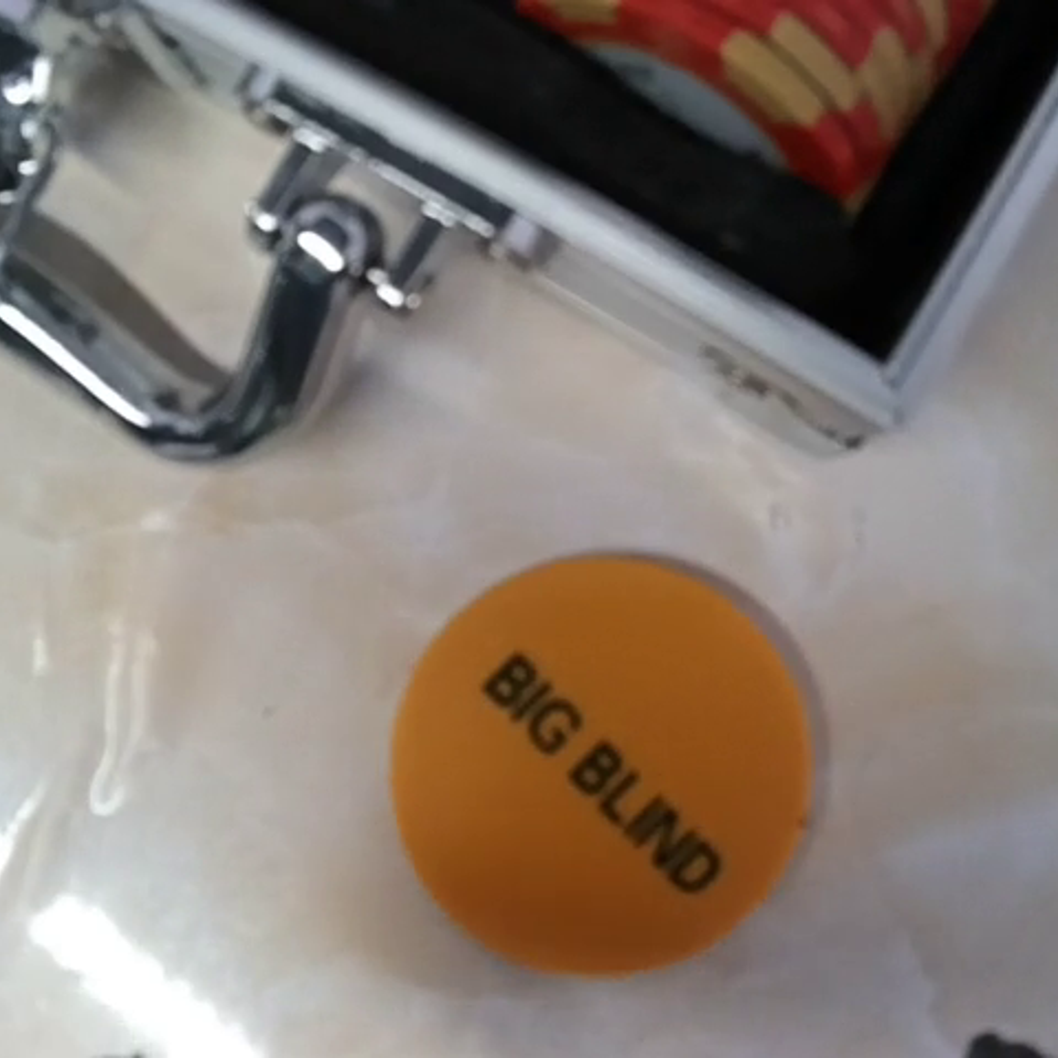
**Question:** Width of the orange button at pixel (602,737) please.
**Answer:** About 4.8 centimeters across.

